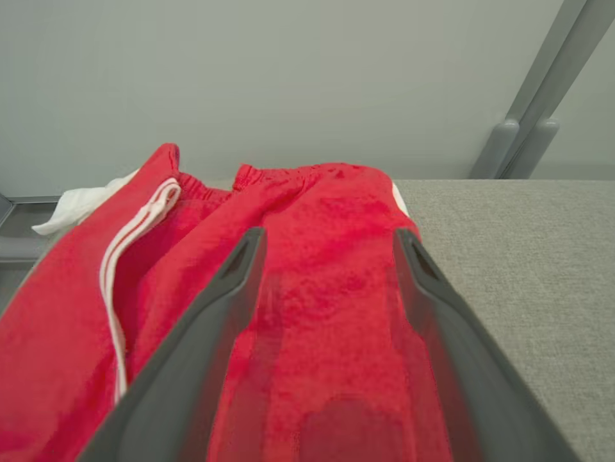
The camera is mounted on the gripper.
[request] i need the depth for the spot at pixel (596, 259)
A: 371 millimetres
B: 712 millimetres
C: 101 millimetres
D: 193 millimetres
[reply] D: 193 millimetres
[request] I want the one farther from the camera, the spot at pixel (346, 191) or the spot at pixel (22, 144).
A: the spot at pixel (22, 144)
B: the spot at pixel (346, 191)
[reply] A: the spot at pixel (22, 144)
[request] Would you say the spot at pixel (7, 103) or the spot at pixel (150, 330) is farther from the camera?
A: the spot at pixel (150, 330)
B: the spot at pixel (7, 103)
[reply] B: the spot at pixel (7, 103)
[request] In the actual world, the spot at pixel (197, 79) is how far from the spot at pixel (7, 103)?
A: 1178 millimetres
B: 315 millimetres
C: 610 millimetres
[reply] B: 315 millimetres
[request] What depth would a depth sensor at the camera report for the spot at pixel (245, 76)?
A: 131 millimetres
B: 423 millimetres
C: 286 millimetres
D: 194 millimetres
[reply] B: 423 millimetres
